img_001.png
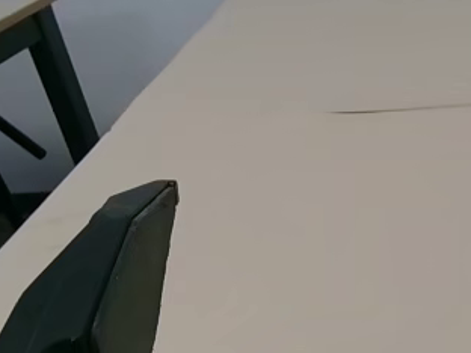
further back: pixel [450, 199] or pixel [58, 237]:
pixel [58, 237]
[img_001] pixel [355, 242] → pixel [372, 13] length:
16.4 inches
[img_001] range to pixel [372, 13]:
25.5 inches
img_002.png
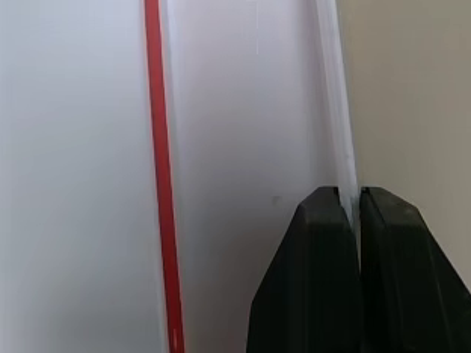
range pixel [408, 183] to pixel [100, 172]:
2.5 inches
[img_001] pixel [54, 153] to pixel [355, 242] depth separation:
62.9 inches
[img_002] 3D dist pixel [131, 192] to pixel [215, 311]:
1.2 inches
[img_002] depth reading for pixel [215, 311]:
4.5 inches
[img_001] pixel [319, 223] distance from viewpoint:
12.8 inches
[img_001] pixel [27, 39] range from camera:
43.4 inches
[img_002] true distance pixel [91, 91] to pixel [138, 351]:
2.1 inches
